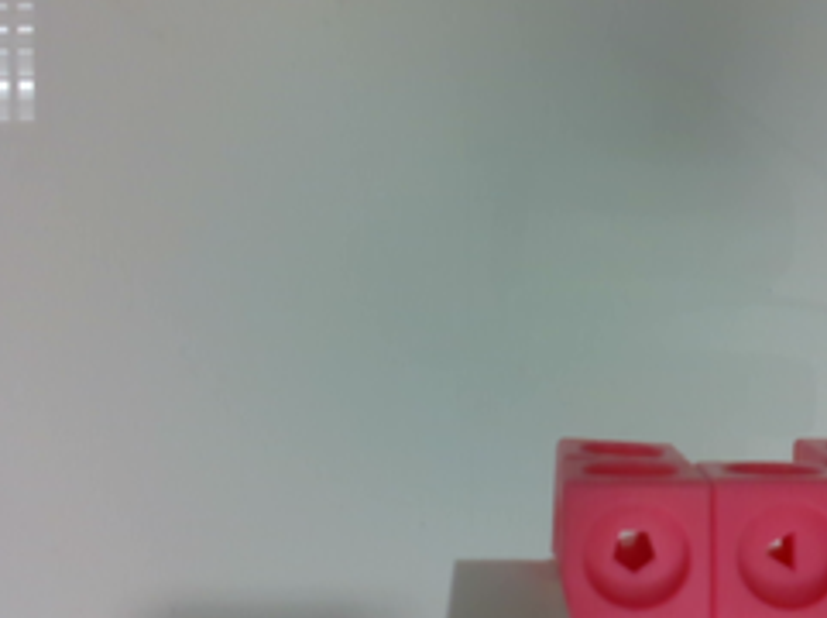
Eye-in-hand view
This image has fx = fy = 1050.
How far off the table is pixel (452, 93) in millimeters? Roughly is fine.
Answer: It's 0 millimetres up.
